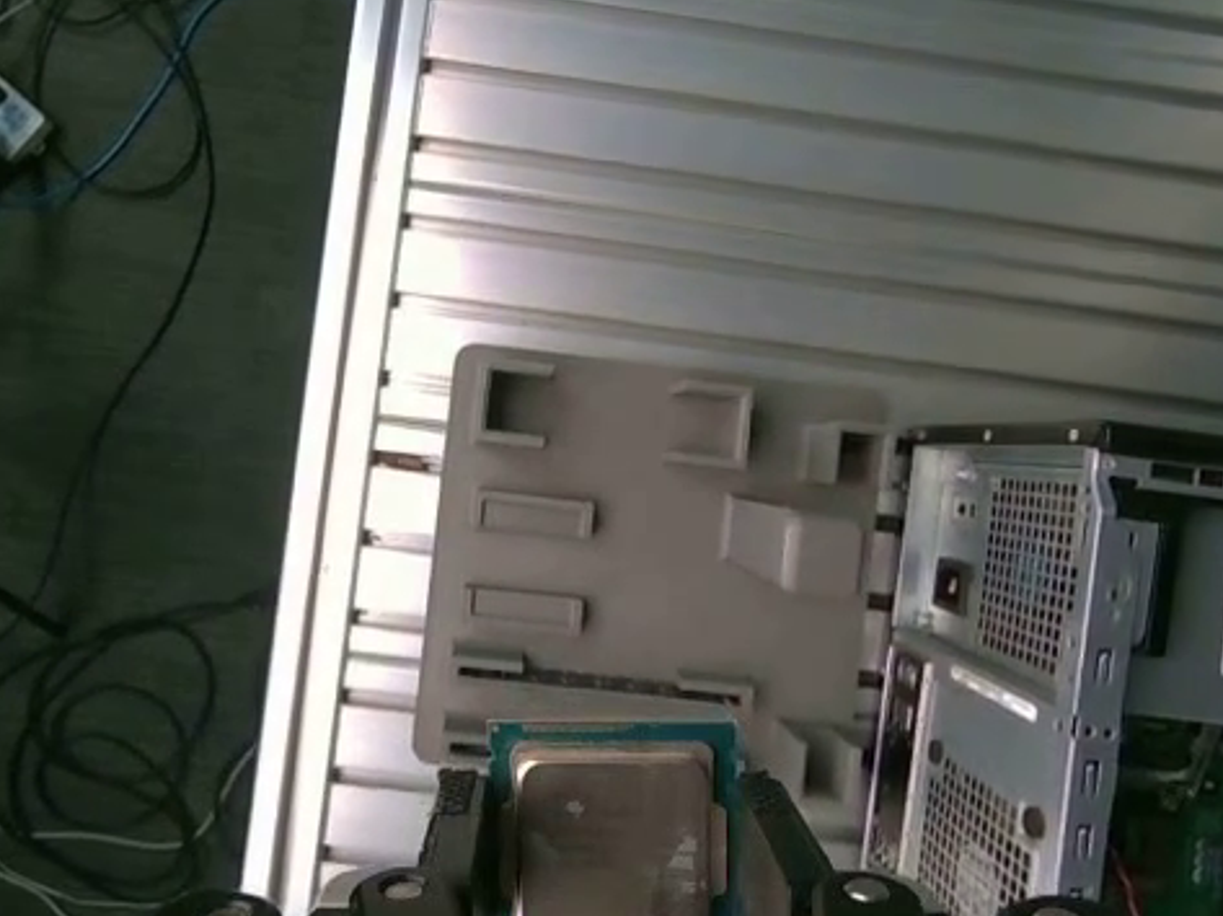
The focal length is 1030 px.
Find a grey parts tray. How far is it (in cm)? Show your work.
Location: (660, 549)
Endpoints: (435, 564), (885, 615)
Size in pixels = √((885 − 435)² + (615 − 564)²) = 453 px
Actual size ≈ 22.9 cm
Distance from the camera = focal length × actual size ÷ size in pixels = 1030 × 22.9 ÷ 453 = 52.1 cm
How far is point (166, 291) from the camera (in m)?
1.351
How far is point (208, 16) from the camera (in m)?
1.358
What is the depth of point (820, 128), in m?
0.524
